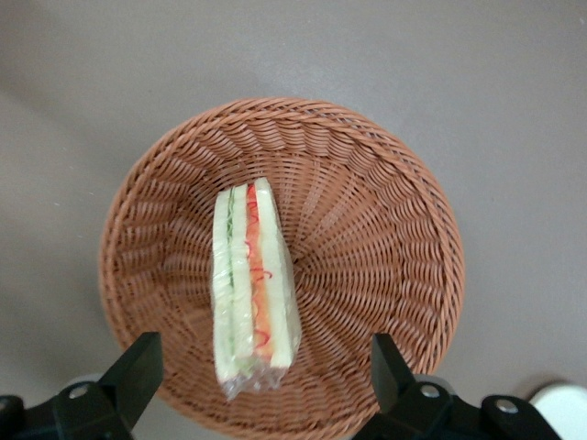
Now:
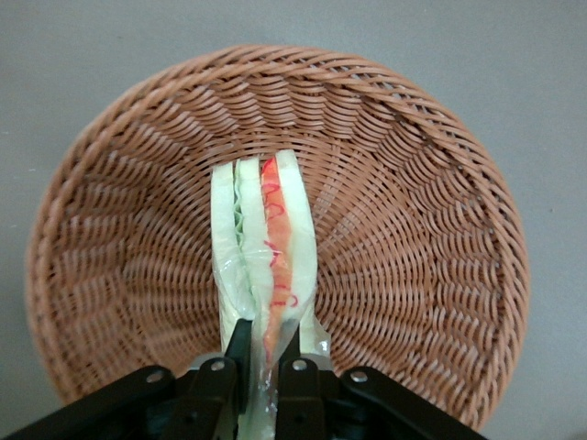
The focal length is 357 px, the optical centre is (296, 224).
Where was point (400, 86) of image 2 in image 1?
[356, 120]
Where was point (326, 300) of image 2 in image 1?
[317, 279]
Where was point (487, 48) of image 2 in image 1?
[431, 77]
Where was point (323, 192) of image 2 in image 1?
[308, 198]
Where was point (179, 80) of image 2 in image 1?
[198, 127]
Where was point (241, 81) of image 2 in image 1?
[241, 123]
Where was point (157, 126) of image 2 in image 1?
[183, 159]
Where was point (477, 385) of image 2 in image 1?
[431, 336]
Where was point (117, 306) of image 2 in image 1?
[161, 292]
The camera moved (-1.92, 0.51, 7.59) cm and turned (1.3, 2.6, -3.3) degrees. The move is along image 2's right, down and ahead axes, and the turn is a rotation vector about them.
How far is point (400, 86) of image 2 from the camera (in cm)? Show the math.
Match in image 1: (356, 120)
Lens distortion: small
Without the rotation = (356, 120) rotated by (-1.3, -2.6, 3.3) degrees = (345, 133)
Disparity in x = 345 - 400 = -55 px
Pixels from centre = 345 - 296 = 49 px
Depth = (focal length · move right - pixels from centre · move ahead) / disparity = (357 · (-1.92) - 49 · 7.59) / (-55) = (-685.44 - 371.91) / (-55) = -1057.35 / (-55) = 19.2 cm
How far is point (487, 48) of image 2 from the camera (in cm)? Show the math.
Match in image 1: (431, 77)
Lens distortion: small
Without the rotation = (431, 77) rotated by (-1.3, -2.6, 3.3) degrees = (419, 96)
Disparity in x = 419 - 487 = -68 px
Pixels from centre = 419 - 296 = 123 px
Depth = (focal length · move right - pixels from centre · move ahead) / disparity = (357 · (-1.92) - 123 · 7.59) / (-68) = (-685.44 - 933.57) / (-68) = -1619.01 / (-68) = 23.8 cm
